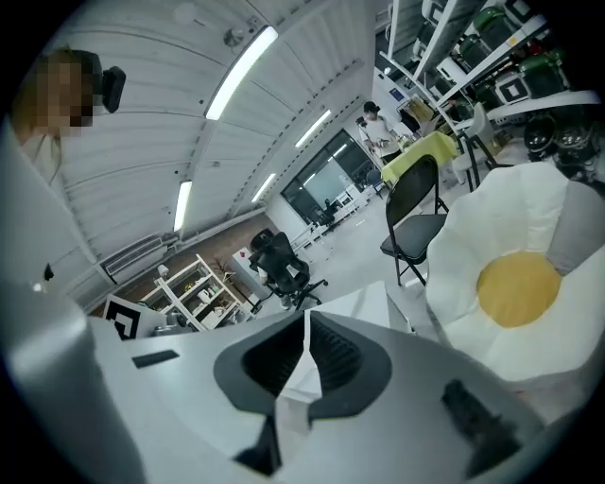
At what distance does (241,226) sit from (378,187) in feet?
15.742

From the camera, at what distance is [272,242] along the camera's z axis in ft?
5.487

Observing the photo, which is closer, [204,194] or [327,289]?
[327,289]

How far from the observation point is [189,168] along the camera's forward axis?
1.853 m

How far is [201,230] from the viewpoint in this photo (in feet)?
12.662

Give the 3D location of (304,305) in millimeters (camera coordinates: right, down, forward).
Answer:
(-21, 905, 1983)

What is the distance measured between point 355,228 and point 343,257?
123.0 centimetres

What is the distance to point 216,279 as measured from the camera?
2934 millimetres

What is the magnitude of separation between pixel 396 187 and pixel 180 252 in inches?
180.98

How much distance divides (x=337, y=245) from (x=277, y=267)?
2.037 metres

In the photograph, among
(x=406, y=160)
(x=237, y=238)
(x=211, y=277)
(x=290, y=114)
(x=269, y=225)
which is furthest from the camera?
(x=269, y=225)

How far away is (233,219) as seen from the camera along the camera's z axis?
4.491 m

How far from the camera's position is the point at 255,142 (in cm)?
264.2

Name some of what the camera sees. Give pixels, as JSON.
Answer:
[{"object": "sofa", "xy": [522, 277]}]

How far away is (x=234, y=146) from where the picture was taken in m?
2.299

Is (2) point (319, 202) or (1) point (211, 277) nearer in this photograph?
(1) point (211, 277)

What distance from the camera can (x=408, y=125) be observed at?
2.971 metres

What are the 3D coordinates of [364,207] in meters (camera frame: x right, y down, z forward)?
(1.907, -1.180, 4.458)
